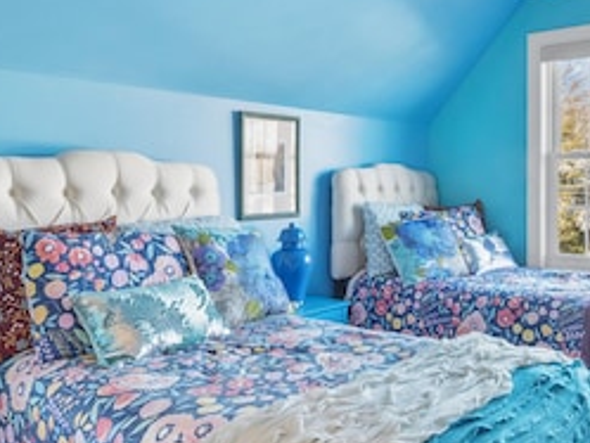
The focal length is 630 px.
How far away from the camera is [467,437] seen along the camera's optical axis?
1347 mm

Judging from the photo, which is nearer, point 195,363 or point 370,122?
point 195,363

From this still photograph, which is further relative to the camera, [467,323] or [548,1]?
[548,1]

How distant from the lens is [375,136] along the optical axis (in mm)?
4216

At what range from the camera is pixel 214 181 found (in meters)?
3.21

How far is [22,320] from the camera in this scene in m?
2.37

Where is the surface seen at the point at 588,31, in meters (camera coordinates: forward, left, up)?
(3.61, -1.84, 1.19)

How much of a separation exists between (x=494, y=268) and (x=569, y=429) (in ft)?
7.45

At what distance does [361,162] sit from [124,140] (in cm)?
162

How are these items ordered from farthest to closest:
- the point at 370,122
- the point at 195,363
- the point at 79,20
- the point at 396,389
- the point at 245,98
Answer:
the point at 370,122
the point at 245,98
the point at 79,20
the point at 195,363
the point at 396,389

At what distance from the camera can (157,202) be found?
9.86 feet

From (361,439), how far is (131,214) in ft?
5.98

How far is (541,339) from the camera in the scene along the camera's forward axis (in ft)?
9.30

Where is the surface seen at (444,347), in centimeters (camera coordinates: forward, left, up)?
(204, -50, -41)

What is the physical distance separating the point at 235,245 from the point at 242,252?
0.14 ft

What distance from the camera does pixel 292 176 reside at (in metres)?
3.72

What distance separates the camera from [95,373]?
2.06 metres

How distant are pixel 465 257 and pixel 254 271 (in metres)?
1.44

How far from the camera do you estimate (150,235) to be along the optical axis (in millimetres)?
2574

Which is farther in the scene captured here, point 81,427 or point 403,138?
point 403,138

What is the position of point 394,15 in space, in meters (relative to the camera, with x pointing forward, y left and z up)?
(3.44, -0.58, 1.16)

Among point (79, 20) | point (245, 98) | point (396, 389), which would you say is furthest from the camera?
point (245, 98)

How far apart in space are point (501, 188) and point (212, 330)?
99.8 inches
